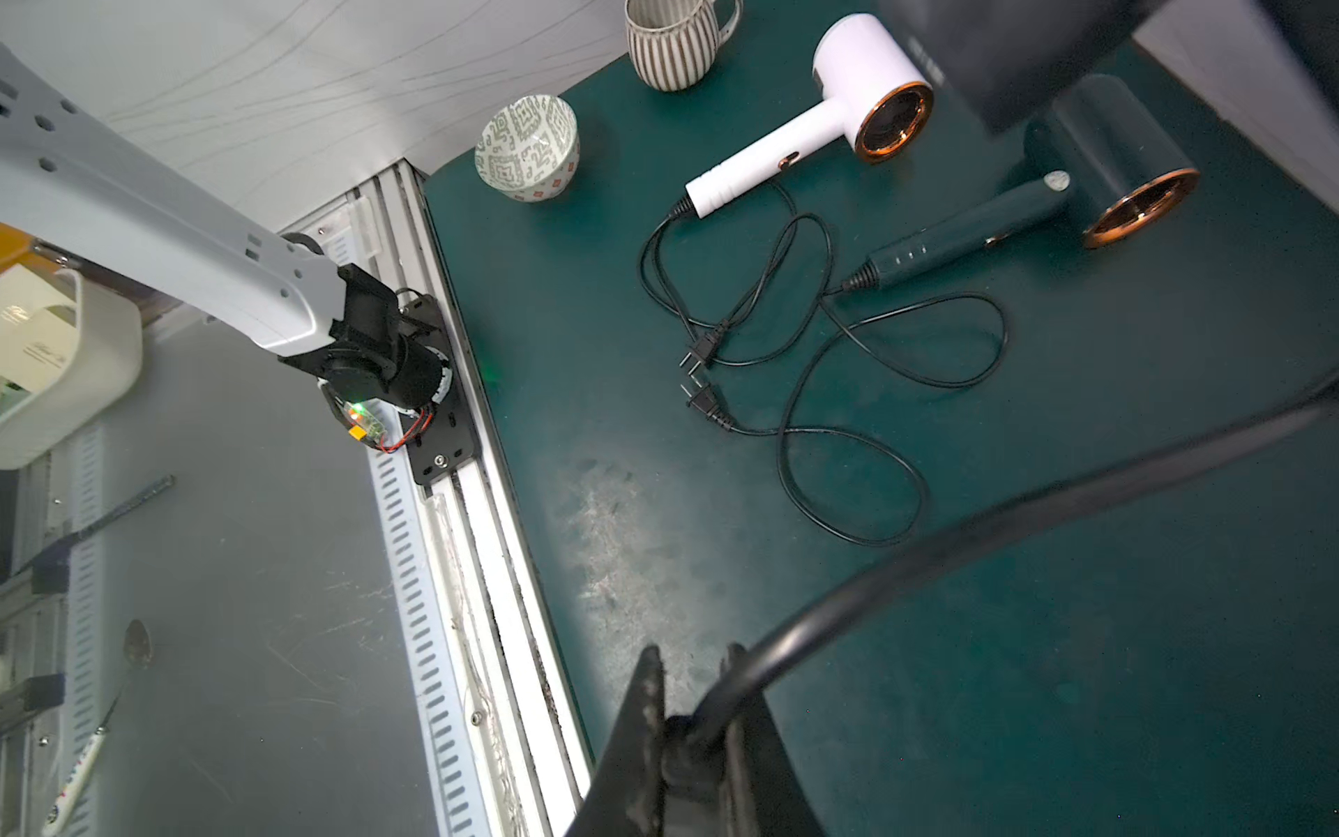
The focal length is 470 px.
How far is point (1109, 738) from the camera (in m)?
0.32
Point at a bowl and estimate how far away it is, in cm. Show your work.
Location: (527, 152)
Opposite edges: (507, 194), (556, 97)
Apparent size = √((556 − 507)² + (194 − 97)²) = 109 px
Actual size ≈ 11.6 cm
Distance = focal length × actual size ÷ apparent size = 470 × 11.6 ÷ 109 = 50.0 cm
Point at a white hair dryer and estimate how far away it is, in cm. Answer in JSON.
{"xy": [876, 102], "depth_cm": 42.3}
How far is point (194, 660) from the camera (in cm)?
47.3
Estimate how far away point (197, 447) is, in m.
0.56
